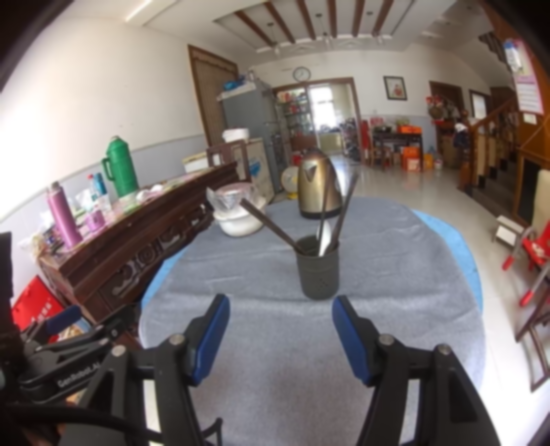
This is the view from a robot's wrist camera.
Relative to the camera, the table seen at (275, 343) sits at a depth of 31 cm.
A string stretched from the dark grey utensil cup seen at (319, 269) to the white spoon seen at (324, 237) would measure 6 cm.
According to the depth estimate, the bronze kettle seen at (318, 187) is 64 cm from the camera.
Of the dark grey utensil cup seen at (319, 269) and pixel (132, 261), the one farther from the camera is pixel (132, 261).
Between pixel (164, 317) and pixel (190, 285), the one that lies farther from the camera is pixel (190, 285).
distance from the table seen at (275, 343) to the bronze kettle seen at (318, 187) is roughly 49 cm
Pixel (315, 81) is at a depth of 350 cm.
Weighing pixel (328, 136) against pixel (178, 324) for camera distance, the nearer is pixel (178, 324).
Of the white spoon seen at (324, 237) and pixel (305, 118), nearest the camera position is the white spoon seen at (324, 237).
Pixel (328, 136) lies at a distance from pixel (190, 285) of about 496 cm.
